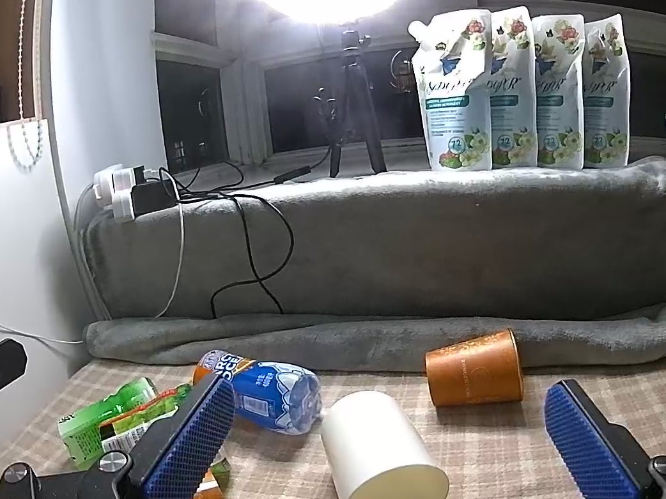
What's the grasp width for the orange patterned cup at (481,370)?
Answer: About 8.2 centimetres, judging by the image.
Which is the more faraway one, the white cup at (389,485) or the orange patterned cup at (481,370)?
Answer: The more distant is the orange patterned cup.
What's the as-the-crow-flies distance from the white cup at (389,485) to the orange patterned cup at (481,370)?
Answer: About 14.7 centimetres.
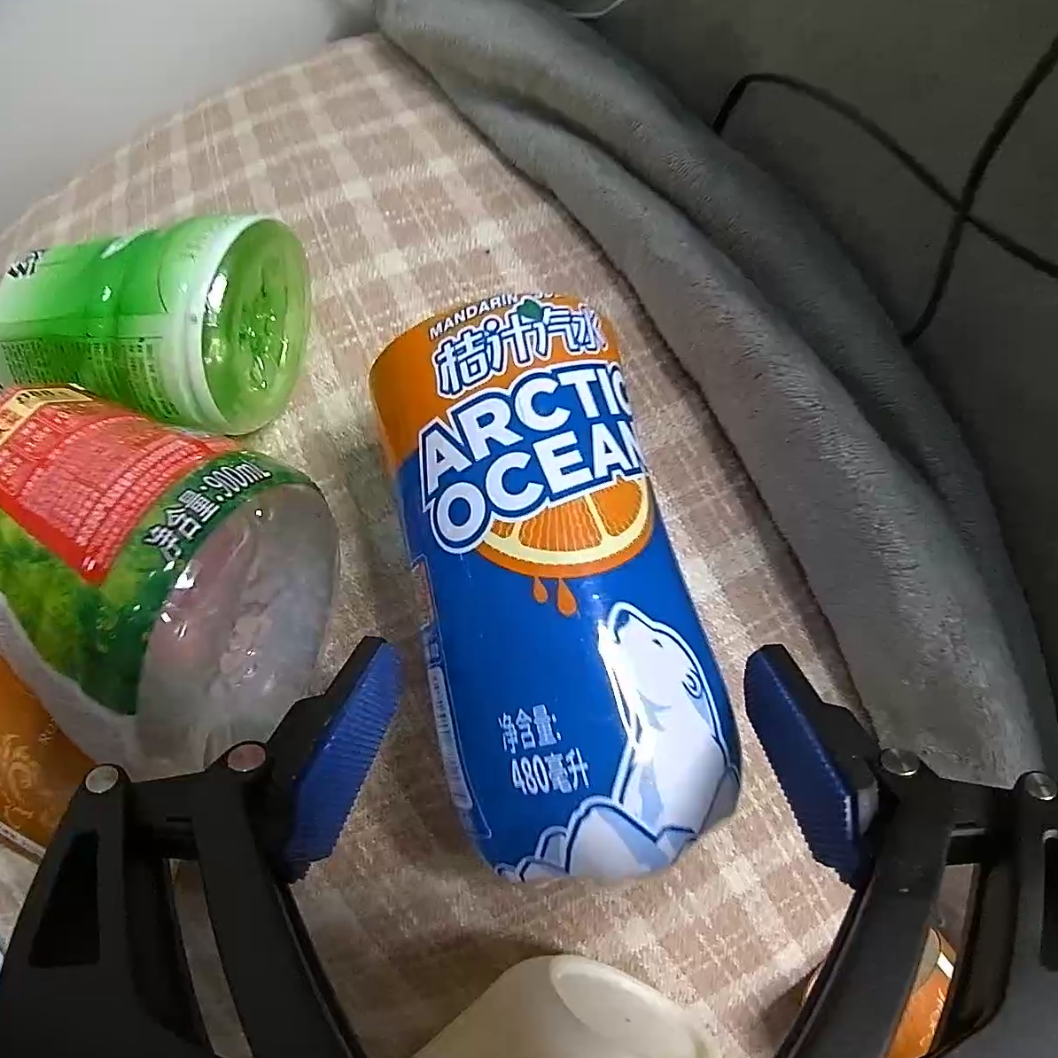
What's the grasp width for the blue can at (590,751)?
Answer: About 5.4 centimetres, judging by the image.
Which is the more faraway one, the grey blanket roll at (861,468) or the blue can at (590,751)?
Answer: The more distant is the grey blanket roll.
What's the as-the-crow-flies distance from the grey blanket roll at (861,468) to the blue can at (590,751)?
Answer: About 10.3 centimetres.
